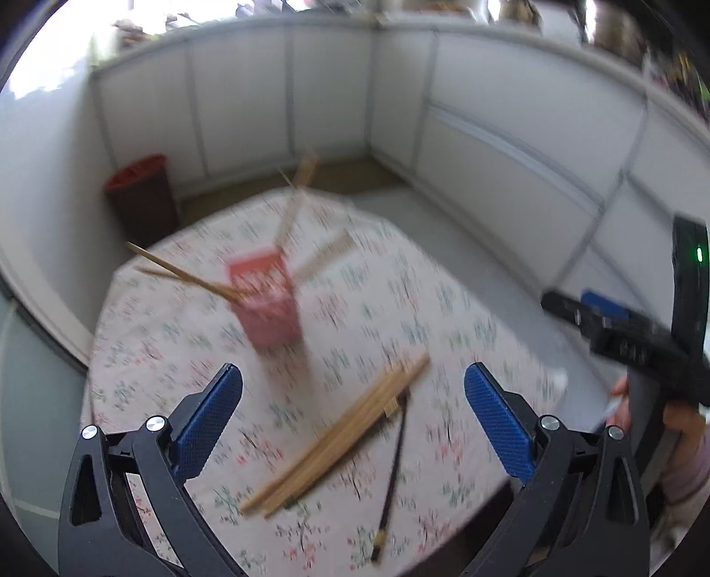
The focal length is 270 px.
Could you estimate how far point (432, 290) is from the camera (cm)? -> It's roughly 42.1 cm from the lens.
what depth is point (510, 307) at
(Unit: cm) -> It's 74.9 cm away.
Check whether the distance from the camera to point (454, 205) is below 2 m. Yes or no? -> Yes
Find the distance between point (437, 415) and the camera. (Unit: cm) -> Maybe 29.3 cm.
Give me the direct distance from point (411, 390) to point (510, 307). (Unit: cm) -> Close to 60.2 cm.
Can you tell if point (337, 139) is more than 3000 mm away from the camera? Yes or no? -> No
